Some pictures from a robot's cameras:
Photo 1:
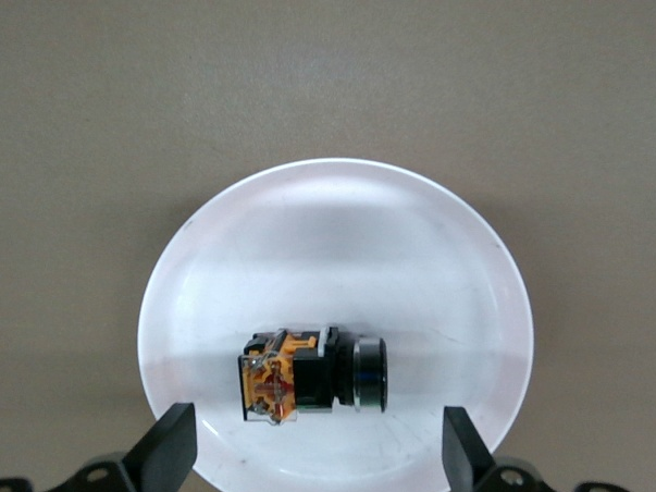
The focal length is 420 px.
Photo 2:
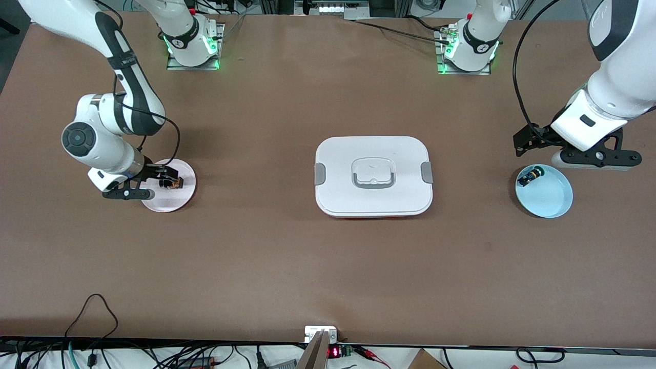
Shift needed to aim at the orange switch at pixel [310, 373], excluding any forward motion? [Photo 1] 0.7 cm to the left, 0.8 cm up
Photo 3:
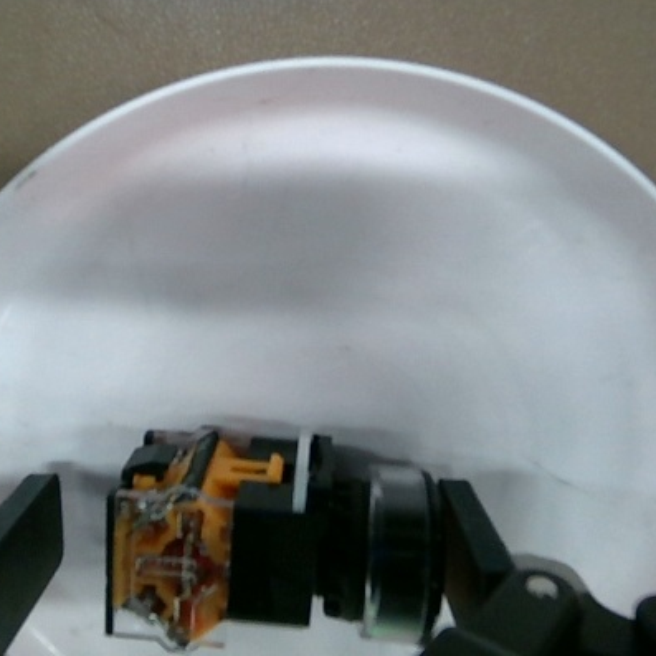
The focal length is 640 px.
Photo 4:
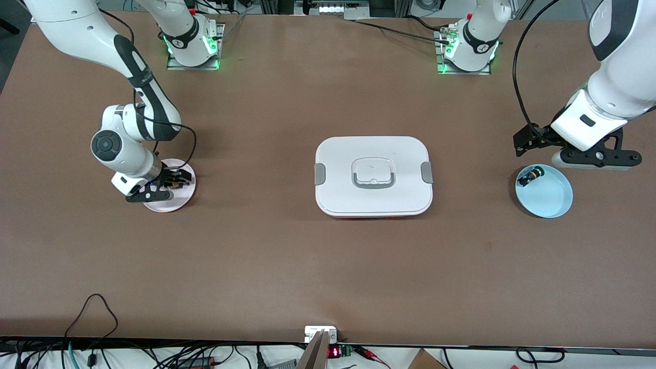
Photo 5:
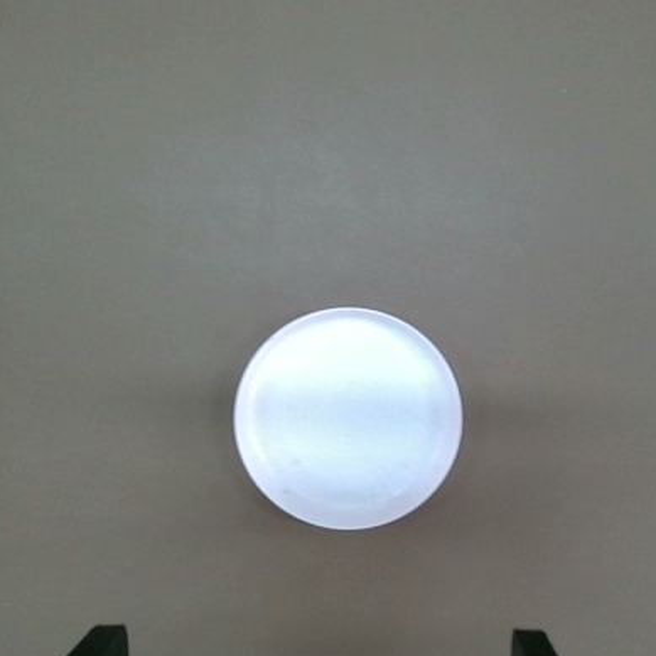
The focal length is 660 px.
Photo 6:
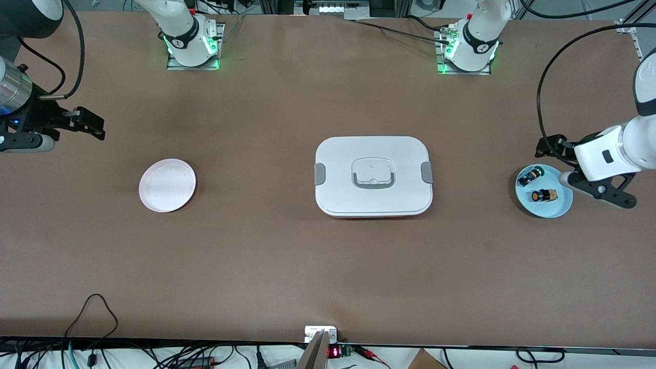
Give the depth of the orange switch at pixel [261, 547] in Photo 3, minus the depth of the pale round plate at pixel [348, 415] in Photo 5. -42.5 cm
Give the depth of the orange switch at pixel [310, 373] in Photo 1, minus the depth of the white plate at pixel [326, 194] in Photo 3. 5.1 cm
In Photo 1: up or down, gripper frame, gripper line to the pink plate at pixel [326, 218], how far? 7.6 cm up
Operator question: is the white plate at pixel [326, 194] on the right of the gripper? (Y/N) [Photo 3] Y
